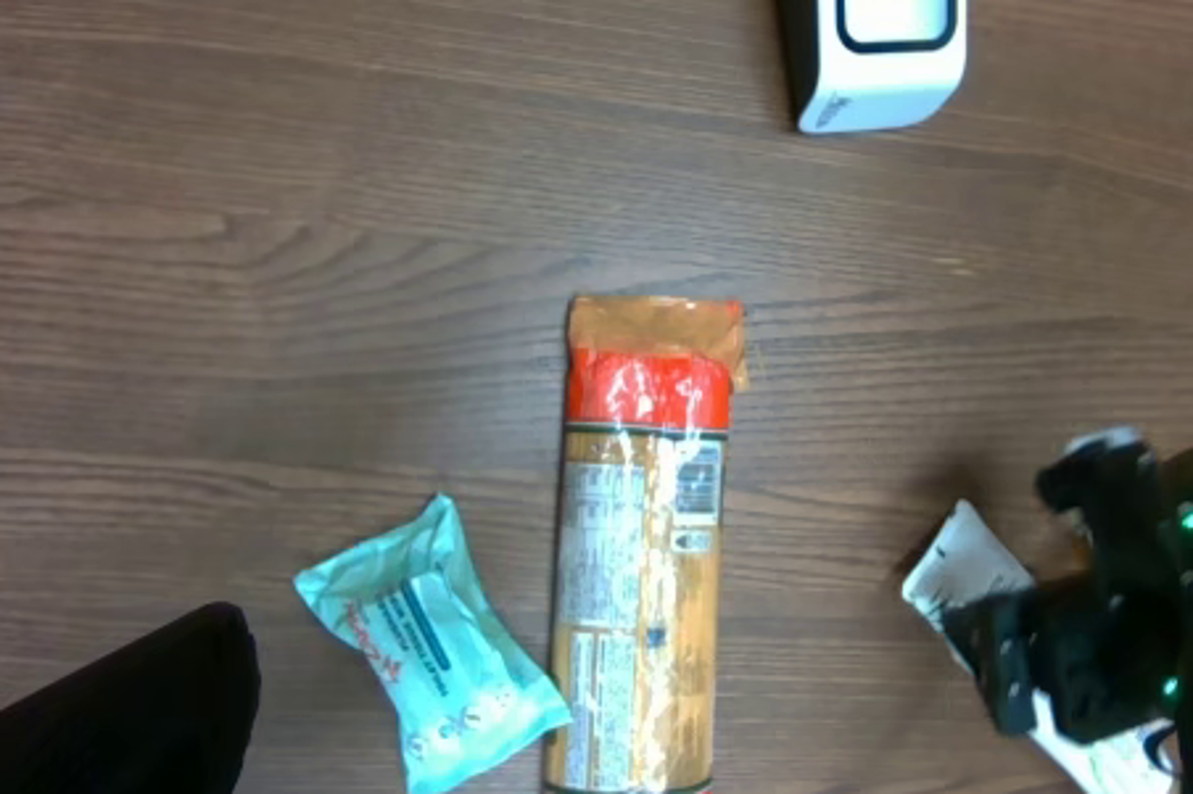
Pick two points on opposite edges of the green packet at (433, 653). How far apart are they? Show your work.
True span ≈ 12.6 cm
Opposite edges: (370, 539), (494, 763)
Apparent span = √((494 - 370)² + (763 - 539)²) = 256 px
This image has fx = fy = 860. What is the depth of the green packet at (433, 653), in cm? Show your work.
Distance from the camera = focal length · true span / apparent span = 860 · 12.6 / 256 = 42.3 cm
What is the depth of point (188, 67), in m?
0.442
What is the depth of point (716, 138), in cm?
50.7
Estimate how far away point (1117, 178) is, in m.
0.571
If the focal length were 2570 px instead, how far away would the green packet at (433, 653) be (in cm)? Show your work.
Distance from the camera = focal length · true span / apparent span = 2570 · 12.6 / 256 = 126.5 cm
